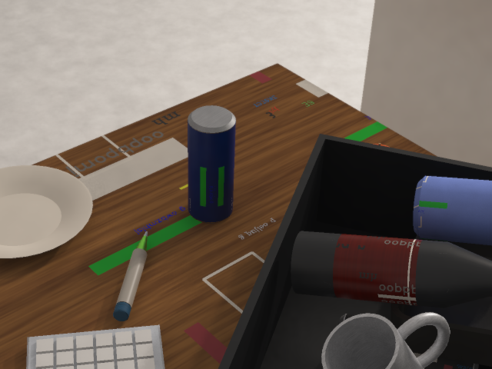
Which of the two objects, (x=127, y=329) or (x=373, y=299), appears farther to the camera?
(x=127, y=329)

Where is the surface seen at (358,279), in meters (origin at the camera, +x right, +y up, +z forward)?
(0.102, -0.086, 0.825)

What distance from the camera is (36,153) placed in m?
2.229

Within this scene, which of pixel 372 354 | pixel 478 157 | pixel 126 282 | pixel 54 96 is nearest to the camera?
pixel 372 354

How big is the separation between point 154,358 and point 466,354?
292 millimetres

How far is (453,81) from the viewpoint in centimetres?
141.9

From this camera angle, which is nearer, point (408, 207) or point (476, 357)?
point (476, 357)

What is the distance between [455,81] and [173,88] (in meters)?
1.201

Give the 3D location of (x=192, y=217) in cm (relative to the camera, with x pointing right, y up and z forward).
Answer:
(-6.2, -3.8, 106.8)

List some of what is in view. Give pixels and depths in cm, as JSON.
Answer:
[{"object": "marker", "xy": [131, 281], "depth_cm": 96.0}]

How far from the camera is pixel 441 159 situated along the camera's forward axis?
3.209 ft

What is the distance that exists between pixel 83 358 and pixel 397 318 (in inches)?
11.77

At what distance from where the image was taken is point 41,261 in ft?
3.294

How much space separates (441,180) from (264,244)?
0.761ft

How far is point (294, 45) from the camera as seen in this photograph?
8.898ft

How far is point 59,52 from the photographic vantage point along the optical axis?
8.626 feet

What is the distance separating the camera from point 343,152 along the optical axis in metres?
1.005

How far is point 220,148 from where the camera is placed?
3.282 ft
